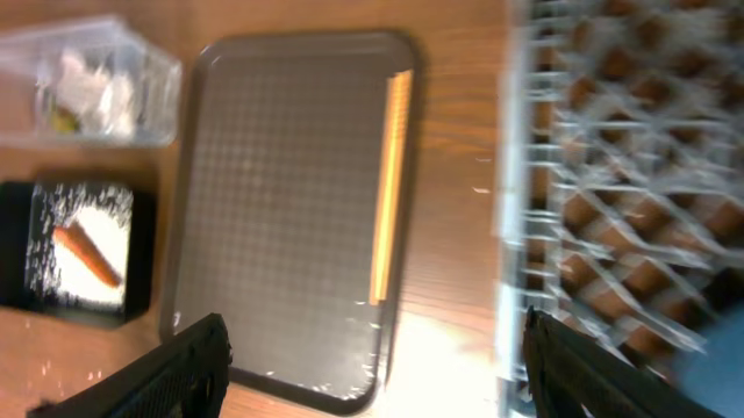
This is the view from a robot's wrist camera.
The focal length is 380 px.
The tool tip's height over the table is 29.4 cm.
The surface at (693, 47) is 1.5 cm above the table.
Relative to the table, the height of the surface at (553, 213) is 1.6 cm.
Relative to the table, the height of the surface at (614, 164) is 1.5 cm.
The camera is 38.5 cm above the table.
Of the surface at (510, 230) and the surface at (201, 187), the surface at (510, 230) is higher.
